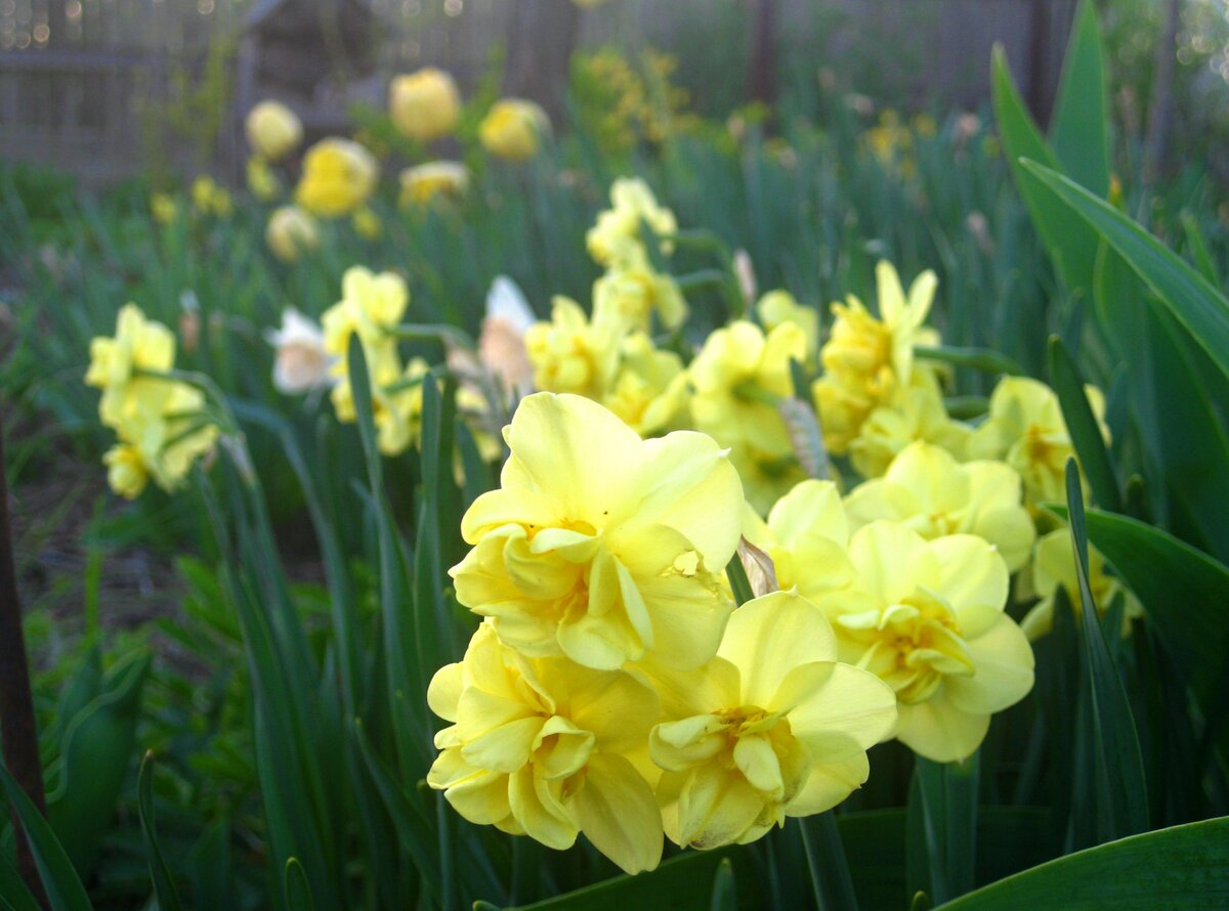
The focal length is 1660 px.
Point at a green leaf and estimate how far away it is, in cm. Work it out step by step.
Location: (1107, 702)
Edge pixels: (1070, 460), (1126, 831)
Size in the image = √((1126 − 1070)² + (831 − 460)²) = 375 px
Real size ≈ 7.3 cm
Depth = focal length × real size ÷ size in the image = 1660 × 7.3 ÷ 375 = 32.3 cm
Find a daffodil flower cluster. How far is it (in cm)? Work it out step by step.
Location: (634, 654)
Edge pixels: (505, 430), (756, 835)
Size in the image = √((756 − 505)² + (835 − 430)²) = 476 px
Real size ≈ 7.6 cm
Depth = focal length × real size ÷ size in the image = 1660 × 7.6 ÷ 476 = 26.5 cm
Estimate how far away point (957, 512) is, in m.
0.36
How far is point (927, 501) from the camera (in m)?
0.36
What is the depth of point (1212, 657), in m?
0.37
